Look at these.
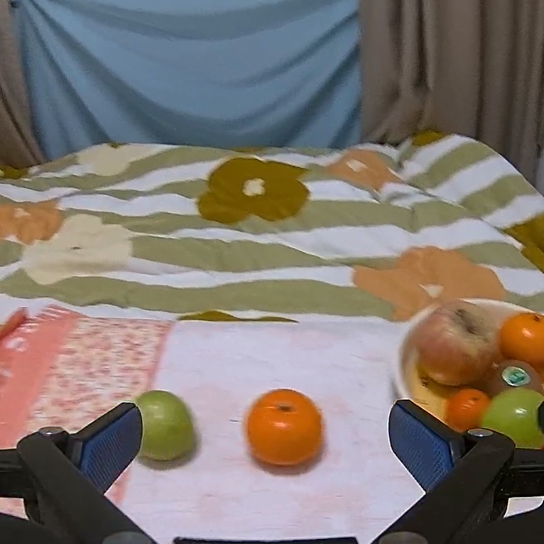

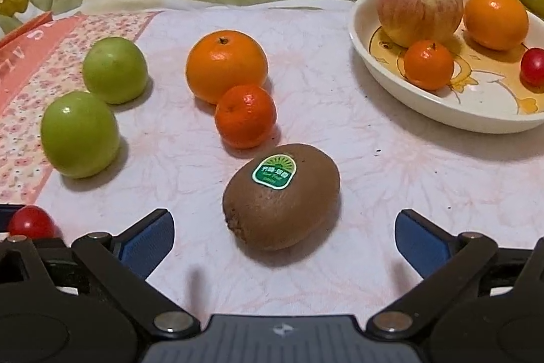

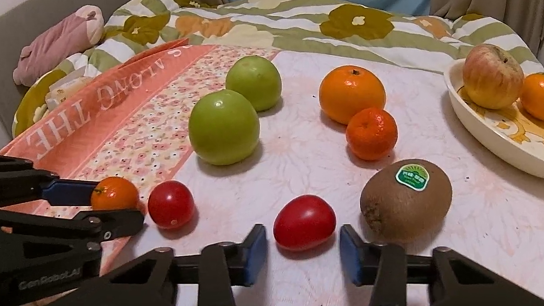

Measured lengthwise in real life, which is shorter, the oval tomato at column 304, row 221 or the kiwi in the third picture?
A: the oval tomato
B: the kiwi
A: the oval tomato
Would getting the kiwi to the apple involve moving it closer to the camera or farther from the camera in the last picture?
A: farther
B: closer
A: farther
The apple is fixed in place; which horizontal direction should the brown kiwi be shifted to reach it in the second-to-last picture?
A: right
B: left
A: right
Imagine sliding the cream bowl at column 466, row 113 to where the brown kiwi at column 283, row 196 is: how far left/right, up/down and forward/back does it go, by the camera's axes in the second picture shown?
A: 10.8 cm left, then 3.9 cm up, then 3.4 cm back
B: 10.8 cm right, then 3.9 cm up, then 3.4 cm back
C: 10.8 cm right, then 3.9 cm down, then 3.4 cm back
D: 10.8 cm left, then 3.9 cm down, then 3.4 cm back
D: 10.8 cm left, then 3.9 cm down, then 3.4 cm back
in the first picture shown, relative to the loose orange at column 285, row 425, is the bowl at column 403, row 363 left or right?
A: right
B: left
A: right
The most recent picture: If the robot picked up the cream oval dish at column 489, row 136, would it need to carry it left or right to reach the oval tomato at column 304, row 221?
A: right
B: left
B: left
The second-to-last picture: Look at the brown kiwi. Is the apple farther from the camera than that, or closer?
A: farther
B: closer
A: farther
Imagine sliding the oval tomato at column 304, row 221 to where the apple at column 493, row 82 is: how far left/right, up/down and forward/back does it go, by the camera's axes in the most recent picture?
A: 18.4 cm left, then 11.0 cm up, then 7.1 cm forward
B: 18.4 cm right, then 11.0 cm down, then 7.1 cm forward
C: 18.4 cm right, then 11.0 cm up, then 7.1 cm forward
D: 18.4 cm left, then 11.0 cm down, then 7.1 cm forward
C: 18.4 cm right, then 11.0 cm up, then 7.1 cm forward
